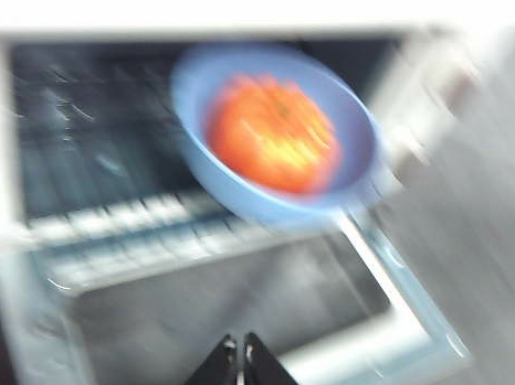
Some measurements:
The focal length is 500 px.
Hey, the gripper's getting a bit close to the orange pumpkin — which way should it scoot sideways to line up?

right

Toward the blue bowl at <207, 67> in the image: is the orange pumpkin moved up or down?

up

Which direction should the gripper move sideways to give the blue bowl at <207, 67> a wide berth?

right

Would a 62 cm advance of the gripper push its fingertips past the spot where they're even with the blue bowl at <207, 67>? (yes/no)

yes

